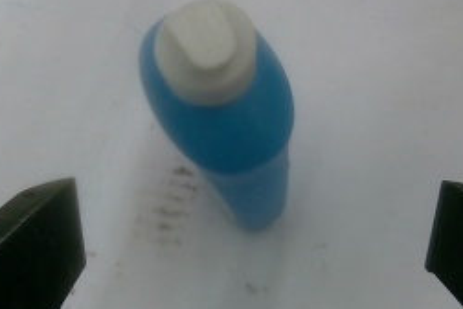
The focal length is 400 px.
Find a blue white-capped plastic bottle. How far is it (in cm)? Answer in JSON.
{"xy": [215, 85], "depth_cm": 11.9}
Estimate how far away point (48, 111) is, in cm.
34.3
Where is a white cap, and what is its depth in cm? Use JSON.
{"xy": [204, 39], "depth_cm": 11.6}
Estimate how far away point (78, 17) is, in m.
0.362
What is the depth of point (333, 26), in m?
0.328
